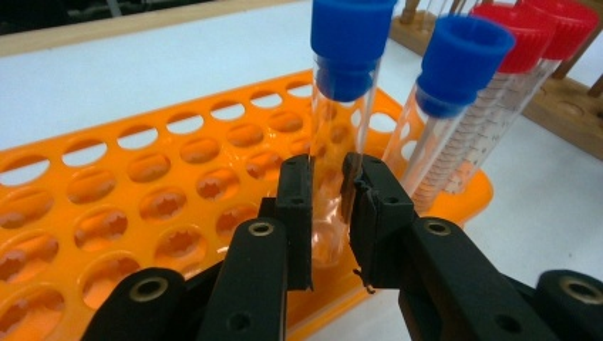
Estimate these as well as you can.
Looking through the camera, the test tube at pixel <350, 23> is about 5 cm away.
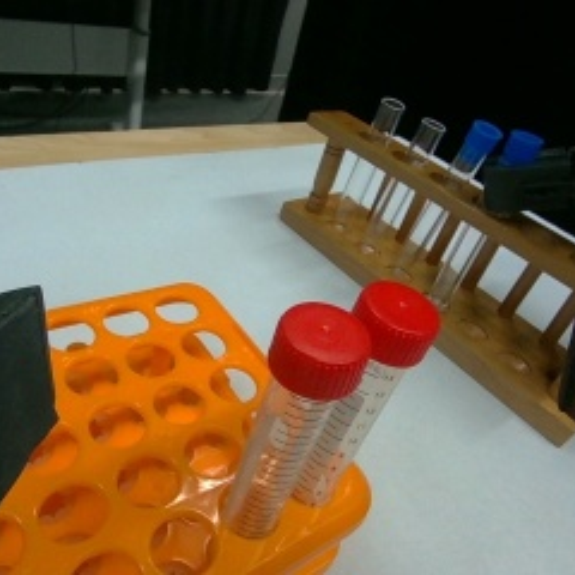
Looking through the camera, the blue cap at pixel <523, 147> is about 26 cm away.
